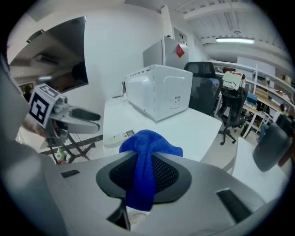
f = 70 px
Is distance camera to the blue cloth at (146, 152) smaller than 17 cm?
yep

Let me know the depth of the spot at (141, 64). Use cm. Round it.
approximately 102 cm

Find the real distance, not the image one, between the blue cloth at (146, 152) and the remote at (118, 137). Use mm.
approximately 177 mm

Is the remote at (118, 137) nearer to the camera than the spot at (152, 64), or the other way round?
the remote at (118, 137)

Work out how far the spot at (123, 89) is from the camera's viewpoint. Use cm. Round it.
approximately 102 cm

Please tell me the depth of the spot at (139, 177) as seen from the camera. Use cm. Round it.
approximately 9 cm

